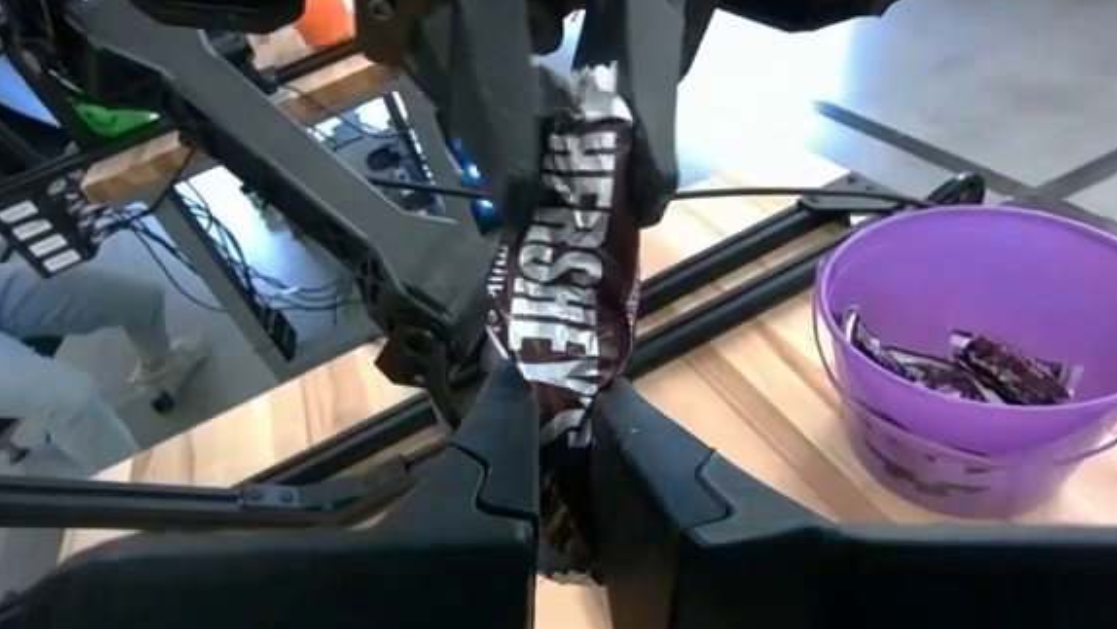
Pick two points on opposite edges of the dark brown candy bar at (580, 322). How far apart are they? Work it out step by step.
Physical size: about 2.2 cm
Endpoints: (490, 313), (633, 328)
Size in the image = sqrt((633 - 490)^2 + (328 - 313)^2) = 144 px
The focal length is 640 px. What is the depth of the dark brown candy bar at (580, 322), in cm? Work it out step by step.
Depth = focal length * physical size / size in the image = 640 * 2.2 / 144 = 9.8 cm
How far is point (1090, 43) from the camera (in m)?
2.115
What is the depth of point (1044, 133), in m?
1.845
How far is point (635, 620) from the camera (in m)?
0.074
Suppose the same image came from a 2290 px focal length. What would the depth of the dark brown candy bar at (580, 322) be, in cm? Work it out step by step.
Depth = focal length * physical size / size in the image = 2290 * 2.2 / 144 = 35.0 cm
